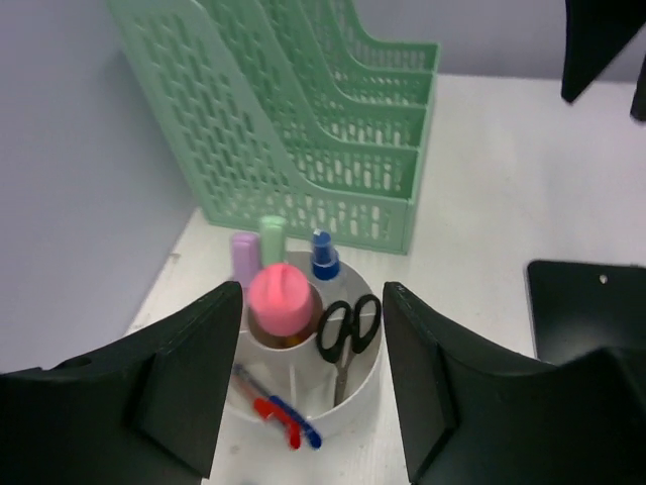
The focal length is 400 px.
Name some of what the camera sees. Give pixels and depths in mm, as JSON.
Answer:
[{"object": "white pen cup", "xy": [353, 409], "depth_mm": 300}]

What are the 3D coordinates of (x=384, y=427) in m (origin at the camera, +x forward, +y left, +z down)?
(0.347, -0.051, 0.159)

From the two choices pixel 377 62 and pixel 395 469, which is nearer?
pixel 395 469

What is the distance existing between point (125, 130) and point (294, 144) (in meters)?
0.18

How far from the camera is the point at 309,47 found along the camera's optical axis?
17.95 inches

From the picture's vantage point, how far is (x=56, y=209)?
323 millimetres

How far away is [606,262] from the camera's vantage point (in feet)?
1.40

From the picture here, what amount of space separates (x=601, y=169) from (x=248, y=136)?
1.494 feet

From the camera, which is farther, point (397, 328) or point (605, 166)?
point (605, 166)

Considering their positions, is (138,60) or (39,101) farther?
(138,60)

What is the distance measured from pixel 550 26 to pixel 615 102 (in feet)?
0.51

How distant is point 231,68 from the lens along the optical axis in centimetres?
31.8

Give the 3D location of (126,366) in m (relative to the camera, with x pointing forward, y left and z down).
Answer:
(0.071, 0.036, 0.022)

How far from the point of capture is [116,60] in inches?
14.32

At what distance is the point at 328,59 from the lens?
0.55m

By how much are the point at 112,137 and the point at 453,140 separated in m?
0.44

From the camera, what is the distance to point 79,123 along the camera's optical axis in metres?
0.33

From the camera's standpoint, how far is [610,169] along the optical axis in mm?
510
